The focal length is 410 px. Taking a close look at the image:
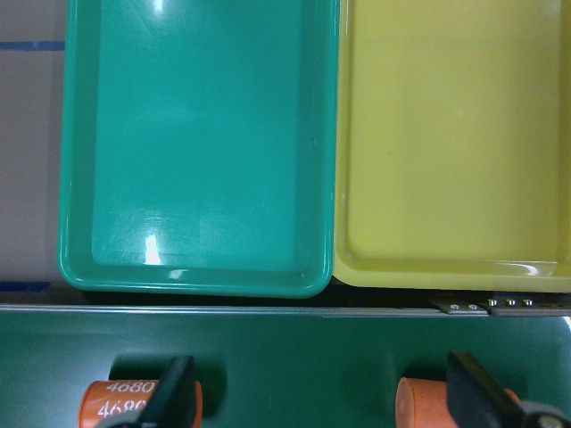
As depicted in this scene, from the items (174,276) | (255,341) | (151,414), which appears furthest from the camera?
(174,276)

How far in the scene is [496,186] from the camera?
39.6 centimetres

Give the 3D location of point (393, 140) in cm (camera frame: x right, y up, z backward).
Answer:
(10.1, 7.1, -39.8)

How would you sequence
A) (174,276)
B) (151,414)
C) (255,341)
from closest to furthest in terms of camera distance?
(151,414), (255,341), (174,276)

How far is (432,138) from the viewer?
398mm

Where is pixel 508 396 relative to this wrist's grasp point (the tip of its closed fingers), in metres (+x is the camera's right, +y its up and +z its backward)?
(0.049, 0.007, 0.047)

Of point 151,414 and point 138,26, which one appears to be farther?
point 138,26

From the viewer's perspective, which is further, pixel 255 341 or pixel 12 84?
pixel 12 84

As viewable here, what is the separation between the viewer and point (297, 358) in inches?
13.07

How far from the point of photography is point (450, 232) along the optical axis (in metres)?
0.397

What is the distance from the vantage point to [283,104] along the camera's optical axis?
0.396 m

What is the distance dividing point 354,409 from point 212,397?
4.49 inches

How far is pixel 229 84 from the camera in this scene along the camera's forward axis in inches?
15.69

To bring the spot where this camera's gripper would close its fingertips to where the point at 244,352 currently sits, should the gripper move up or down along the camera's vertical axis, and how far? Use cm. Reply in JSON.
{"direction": "down", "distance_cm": 5.4}

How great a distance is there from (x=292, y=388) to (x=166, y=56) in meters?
0.323

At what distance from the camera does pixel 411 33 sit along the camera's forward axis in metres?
0.398

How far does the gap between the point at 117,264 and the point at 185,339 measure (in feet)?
0.384

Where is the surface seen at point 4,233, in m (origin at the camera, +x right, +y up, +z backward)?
(-0.278, -0.019, -0.405)

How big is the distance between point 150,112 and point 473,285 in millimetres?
340

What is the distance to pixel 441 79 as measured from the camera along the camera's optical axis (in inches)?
15.65

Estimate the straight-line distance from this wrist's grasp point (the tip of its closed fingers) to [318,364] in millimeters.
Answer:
183

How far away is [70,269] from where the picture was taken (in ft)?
1.246

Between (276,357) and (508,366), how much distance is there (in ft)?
0.608

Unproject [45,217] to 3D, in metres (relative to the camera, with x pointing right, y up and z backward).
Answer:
(-0.236, -0.003, -0.404)

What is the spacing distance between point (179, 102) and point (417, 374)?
321mm

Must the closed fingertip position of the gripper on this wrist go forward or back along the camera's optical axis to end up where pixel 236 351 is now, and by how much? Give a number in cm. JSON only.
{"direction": "forward", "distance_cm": 17.3}
